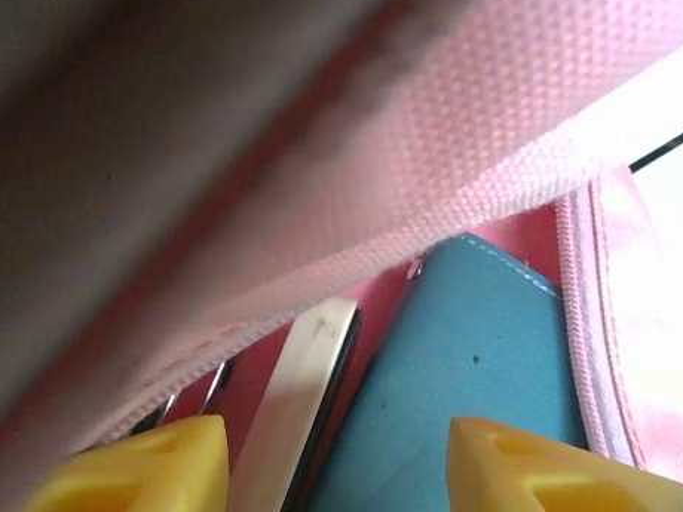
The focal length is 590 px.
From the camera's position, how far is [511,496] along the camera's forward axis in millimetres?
69

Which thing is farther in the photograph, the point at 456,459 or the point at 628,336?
the point at 628,336

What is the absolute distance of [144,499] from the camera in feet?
0.222

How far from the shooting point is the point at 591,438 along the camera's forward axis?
13.9 cm

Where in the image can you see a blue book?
(480, 376)

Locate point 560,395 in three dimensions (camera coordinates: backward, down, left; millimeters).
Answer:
(-143, 33, -53)

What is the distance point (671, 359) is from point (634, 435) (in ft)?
0.079

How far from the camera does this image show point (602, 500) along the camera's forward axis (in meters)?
0.073

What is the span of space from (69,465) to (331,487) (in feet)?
0.212

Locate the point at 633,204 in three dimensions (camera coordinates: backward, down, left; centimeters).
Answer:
(-16.6, -1.5, -8.2)

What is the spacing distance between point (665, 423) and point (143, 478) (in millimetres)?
121

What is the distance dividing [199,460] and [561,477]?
47 millimetres

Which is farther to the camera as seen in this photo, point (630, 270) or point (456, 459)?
point (630, 270)

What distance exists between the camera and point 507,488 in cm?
7.0

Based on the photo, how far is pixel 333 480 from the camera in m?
0.126

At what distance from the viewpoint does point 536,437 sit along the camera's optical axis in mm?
84

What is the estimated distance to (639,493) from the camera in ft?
0.228
